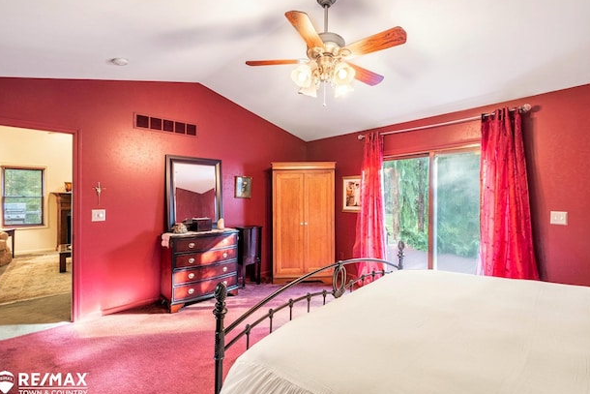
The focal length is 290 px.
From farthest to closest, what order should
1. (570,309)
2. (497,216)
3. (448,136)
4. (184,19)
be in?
(448,136), (497,216), (184,19), (570,309)

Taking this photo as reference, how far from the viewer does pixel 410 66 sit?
2.69 metres

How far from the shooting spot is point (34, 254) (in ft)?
19.7

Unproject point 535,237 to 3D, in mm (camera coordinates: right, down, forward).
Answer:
(2308, 389, 2712)

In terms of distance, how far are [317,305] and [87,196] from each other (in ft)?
9.17

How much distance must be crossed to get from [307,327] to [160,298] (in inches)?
120

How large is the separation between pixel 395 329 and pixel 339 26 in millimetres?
2310

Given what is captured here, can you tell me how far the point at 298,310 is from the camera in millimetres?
3252

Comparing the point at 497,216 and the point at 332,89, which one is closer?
the point at 497,216

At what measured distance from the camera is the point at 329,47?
184 cm

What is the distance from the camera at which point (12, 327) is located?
2.81m

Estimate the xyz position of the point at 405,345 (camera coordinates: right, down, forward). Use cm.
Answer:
(39, 52, 101)

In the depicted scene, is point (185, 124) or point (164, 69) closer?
point (164, 69)

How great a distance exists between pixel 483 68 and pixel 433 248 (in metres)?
2.06

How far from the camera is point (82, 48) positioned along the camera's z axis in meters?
2.36

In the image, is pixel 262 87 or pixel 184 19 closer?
pixel 184 19

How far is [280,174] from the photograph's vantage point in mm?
4290

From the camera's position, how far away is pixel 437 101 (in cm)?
318

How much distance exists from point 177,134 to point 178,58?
3.49ft

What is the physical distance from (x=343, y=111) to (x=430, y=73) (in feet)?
4.26

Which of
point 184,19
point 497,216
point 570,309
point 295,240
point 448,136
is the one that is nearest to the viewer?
point 570,309

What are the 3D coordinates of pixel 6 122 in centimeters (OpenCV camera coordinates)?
(-261, -67, 263)

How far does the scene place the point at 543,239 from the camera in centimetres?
267
